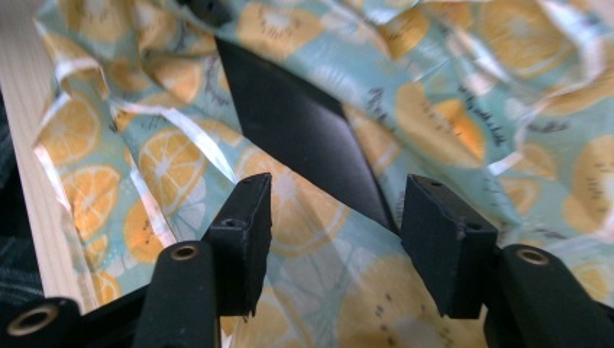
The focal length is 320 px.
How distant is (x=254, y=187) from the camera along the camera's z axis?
3.62 inches

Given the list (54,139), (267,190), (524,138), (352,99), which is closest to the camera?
(267,190)

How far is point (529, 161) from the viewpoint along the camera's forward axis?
17.7 centimetres

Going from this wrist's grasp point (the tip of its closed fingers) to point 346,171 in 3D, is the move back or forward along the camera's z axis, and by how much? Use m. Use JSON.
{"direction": "forward", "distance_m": 0.038}

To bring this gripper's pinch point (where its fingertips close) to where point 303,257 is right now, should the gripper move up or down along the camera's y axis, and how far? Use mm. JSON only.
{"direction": "down", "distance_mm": 30}

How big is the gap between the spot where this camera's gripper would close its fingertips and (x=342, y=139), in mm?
46

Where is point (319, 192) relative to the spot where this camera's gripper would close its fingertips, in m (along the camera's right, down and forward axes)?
(-0.003, 0.000, 0.037)

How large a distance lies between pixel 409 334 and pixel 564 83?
16.3cm

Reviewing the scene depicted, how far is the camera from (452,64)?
0.19 m

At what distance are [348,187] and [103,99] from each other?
17.8cm

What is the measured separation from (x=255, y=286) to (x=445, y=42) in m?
0.19

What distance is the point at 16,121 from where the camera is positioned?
22.9 cm

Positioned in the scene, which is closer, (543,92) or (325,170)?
(325,170)

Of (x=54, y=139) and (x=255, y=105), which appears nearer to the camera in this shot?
(x=255, y=105)

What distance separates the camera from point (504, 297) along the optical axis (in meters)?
0.06

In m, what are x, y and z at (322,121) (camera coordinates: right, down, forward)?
(0.008, -0.026, 0.151)

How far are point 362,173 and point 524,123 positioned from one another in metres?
0.11

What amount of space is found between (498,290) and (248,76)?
0.484 feet

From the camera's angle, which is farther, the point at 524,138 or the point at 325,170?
the point at 524,138

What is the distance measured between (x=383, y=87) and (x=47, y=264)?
0.695 ft

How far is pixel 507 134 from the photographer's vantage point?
0.18 metres

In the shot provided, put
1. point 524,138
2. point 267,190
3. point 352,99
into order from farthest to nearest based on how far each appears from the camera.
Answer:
point 524,138 → point 352,99 → point 267,190

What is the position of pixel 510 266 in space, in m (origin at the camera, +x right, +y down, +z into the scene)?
(0.041, 0.018, 0.062)

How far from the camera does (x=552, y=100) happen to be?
0.586ft

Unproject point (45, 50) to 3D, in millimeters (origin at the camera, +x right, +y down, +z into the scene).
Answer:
(-214, -103, 256)

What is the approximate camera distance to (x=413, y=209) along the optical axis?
95mm

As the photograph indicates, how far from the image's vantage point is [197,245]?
6.9 centimetres
